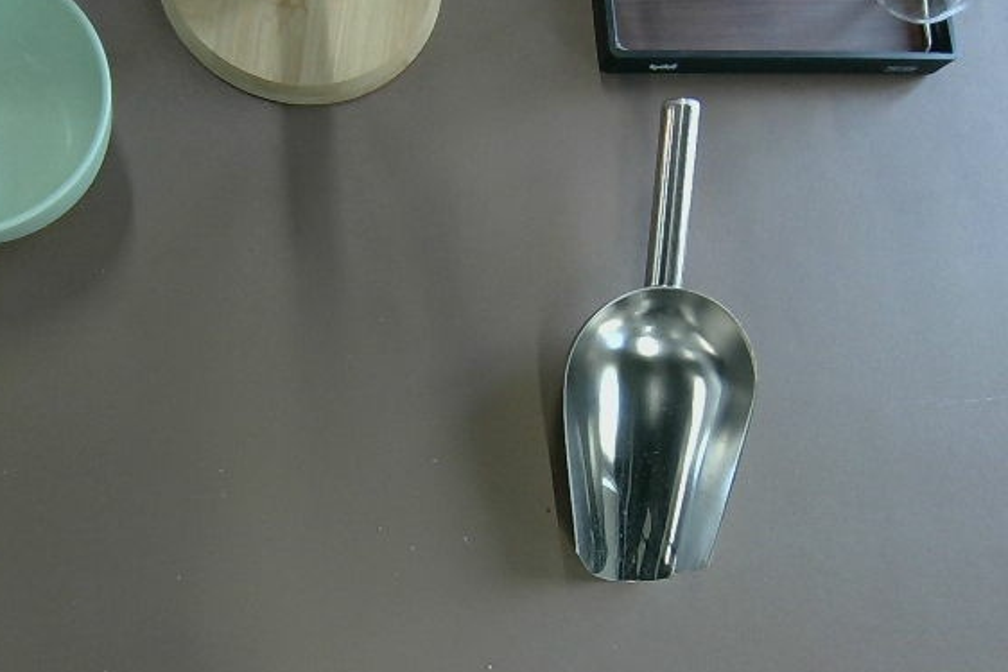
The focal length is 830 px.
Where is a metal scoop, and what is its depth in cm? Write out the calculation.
Pixel: (659, 368)
Edge pixels: (659, 155), (659, 577)
Size in pixels = 577 - 155 = 422 px
Physical size ≈ 20.9 cm
Depth = focal length * physical size / size in pixels = 830 * 20.9 / 422 = 41.1 cm
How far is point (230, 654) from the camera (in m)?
0.40
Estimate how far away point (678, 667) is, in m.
0.42
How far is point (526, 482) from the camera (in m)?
0.43
